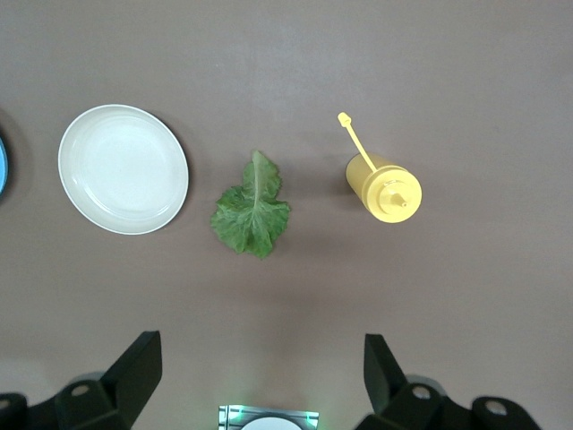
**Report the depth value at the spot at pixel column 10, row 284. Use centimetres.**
Approximately 60.8 cm

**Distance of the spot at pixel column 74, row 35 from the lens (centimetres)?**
Approximately 49.2 cm

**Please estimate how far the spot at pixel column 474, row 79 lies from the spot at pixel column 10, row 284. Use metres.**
Approximately 0.835 m

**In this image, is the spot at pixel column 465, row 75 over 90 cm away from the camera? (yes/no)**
No

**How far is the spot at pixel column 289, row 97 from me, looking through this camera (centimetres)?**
Approximately 51.2 cm

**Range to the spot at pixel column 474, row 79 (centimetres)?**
Approximately 49.9 cm

